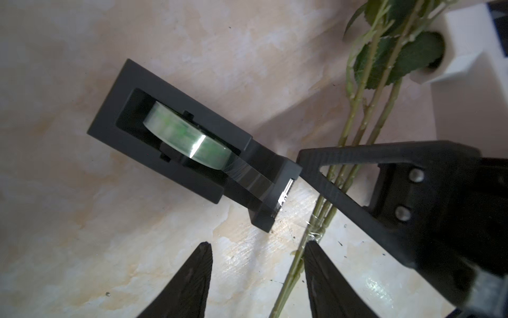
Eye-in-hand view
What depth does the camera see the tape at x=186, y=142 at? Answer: 8.6 centimetres
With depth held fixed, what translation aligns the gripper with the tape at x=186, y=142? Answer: left: 3.3 centimetres, up: 5.3 centimetres
